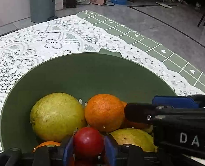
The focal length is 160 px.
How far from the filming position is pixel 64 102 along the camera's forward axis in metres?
0.182

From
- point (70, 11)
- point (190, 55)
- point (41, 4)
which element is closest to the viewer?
point (41, 4)

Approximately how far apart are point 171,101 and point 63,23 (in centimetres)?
43.1

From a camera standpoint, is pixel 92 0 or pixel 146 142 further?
pixel 92 0

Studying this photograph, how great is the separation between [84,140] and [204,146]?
0.335 feet

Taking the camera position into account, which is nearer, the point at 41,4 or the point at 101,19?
the point at 101,19

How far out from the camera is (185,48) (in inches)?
60.44

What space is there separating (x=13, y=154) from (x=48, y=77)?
135mm

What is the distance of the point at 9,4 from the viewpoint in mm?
1262

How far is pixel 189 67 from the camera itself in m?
0.416

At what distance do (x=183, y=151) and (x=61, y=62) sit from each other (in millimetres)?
177

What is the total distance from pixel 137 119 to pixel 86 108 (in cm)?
6.1

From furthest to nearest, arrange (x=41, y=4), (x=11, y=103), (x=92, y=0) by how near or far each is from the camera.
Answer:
(x=92, y=0)
(x=41, y=4)
(x=11, y=103)

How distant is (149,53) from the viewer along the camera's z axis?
0.423 meters

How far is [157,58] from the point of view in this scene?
41.1cm

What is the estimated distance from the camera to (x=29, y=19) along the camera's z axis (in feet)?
4.862

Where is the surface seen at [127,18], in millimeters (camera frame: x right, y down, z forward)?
(298, -757, 1821)

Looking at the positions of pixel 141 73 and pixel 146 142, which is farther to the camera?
pixel 141 73

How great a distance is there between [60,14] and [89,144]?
175.3 cm

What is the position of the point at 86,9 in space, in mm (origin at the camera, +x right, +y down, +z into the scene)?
(-176, -911, 1873)

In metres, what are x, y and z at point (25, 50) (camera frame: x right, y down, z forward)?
(-0.177, -0.079, 0.353)

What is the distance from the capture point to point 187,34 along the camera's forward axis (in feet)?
6.230

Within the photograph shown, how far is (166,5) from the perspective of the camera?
2.917 metres
